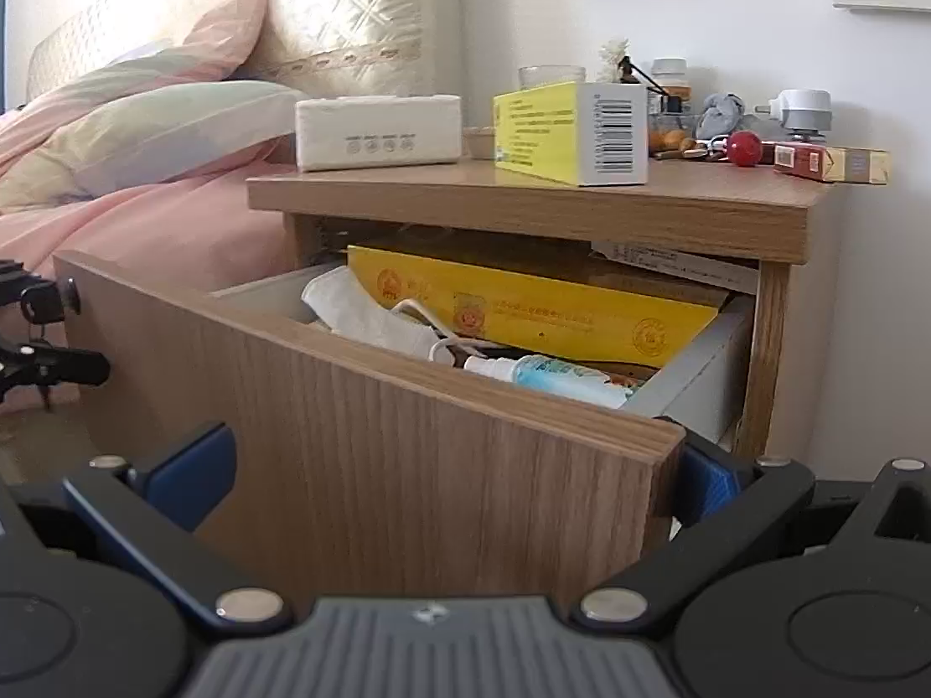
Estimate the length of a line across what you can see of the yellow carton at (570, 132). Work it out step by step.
Physical span: about 5.2 cm
Edges: (570, 82), (570, 183)
Apparent span = 183 - 82 = 101 px
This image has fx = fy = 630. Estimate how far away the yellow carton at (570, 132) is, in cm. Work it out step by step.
Distance from the camera = focal length * physical span / apparent span = 630 * 5.2 / 101 = 32.4 cm
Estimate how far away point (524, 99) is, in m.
0.372
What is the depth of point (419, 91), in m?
0.793
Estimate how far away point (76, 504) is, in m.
0.075
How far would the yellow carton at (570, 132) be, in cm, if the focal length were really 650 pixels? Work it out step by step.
Distance from the camera = focal length * physical span / apparent span = 650 * 5.2 / 101 = 33.5 cm
